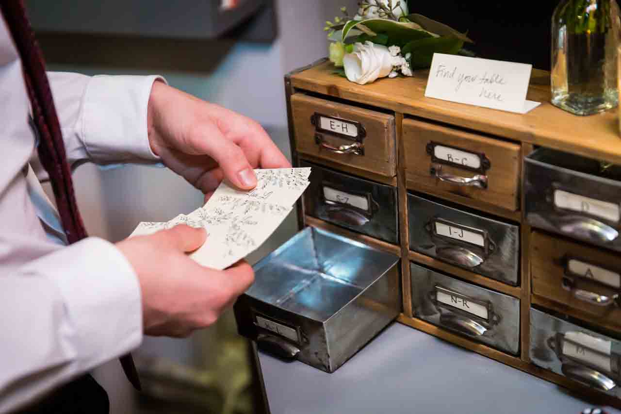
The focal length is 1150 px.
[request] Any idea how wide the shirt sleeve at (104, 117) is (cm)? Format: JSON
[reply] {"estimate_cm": 14.7}
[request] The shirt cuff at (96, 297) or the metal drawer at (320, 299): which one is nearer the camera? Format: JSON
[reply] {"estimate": "shirt cuff"}
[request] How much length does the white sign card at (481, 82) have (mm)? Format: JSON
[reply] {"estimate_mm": 120}
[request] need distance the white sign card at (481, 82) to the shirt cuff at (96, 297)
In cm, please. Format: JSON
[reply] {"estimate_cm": 48.5}
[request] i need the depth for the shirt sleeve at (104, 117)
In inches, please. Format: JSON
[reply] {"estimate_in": 48.1}
